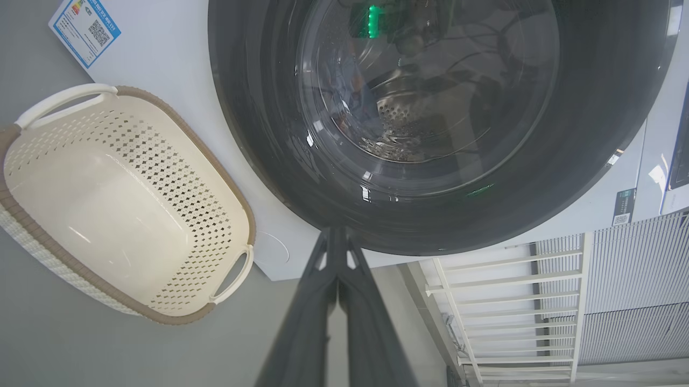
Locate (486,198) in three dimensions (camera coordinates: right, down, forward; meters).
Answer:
(0.190, 0.017, 0.354)

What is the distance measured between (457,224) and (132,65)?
511 millimetres

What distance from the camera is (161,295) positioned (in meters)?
0.402

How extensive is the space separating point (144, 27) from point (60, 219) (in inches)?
10.93

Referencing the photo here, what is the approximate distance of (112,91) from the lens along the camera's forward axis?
29.9cm

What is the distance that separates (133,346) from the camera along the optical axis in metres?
0.358

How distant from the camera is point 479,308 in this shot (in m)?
1.575

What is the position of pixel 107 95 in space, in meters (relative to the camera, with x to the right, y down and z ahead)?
(-0.280, -0.106, 0.298)

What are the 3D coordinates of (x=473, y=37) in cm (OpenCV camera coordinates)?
(14.3, -16.5, 29.0)

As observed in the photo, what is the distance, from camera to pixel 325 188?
38.8cm

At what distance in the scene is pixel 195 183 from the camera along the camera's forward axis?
44.1 cm

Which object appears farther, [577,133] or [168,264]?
[168,264]

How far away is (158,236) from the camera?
17.51 inches

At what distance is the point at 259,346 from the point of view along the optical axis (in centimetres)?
55.4

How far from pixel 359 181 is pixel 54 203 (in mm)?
418

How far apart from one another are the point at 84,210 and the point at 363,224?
0.403 m

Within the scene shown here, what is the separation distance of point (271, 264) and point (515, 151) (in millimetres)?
497

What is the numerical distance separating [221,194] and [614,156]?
0.530m

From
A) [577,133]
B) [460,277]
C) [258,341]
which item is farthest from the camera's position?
[460,277]

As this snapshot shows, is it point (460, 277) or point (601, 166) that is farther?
point (460, 277)

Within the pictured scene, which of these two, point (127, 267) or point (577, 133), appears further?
point (127, 267)

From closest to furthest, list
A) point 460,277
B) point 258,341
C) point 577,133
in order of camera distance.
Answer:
point 577,133 → point 258,341 → point 460,277

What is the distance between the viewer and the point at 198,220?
47.9cm
